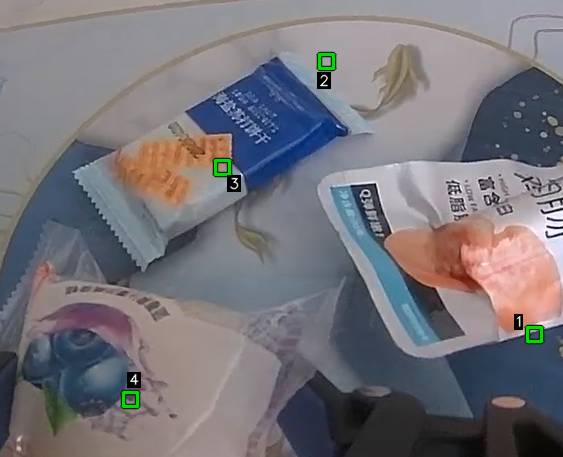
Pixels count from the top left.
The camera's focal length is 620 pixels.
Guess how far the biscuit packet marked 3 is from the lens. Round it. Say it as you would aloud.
Twenty centimetres
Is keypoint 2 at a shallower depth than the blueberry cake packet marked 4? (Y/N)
N
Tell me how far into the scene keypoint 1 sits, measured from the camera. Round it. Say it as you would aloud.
Eighteen centimetres
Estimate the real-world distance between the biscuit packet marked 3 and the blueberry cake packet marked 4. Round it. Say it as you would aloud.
Ten centimetres
